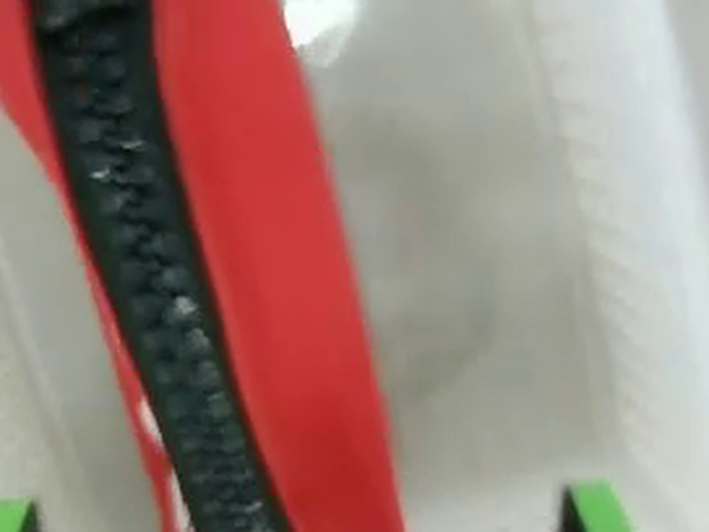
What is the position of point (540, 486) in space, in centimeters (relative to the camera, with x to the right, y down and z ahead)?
(6.4, 7.5, 31.1)

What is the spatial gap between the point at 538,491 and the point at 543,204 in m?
0.097

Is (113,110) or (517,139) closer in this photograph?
(113,110)

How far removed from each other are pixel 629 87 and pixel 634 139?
0.014 metres

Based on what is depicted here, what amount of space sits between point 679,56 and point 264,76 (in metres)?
0.136

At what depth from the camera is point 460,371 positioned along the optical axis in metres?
0.305

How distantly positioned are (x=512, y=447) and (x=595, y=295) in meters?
0.058

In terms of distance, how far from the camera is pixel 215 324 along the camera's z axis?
20.5cm

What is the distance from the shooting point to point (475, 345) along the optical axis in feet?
0.996

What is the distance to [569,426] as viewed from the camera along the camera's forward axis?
1.014 ft

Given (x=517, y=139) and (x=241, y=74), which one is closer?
(x=241, y=74)

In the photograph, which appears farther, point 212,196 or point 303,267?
point 303,267

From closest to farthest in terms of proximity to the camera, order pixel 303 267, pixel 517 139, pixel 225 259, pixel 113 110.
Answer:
1. pixel 113 110
2. pixel 225 259
3. pixel 303 267
4. pixel 517 139

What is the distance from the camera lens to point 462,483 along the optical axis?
0.313 metres

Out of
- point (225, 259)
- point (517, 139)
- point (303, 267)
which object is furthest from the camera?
point (517, 139)

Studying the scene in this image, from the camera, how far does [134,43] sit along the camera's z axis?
196 millimetres

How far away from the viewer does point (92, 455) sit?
312mm

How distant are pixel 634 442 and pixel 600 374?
2.5 centimetres

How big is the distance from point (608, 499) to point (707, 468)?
0.130 meters

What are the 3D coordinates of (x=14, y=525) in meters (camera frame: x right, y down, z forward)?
(-0.048, 0.037, 0.125)

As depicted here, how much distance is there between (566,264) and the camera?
11.73 inches

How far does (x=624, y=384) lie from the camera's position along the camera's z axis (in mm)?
295

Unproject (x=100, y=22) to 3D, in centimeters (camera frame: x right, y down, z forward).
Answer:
(-5.5, -5.3, 19.6)
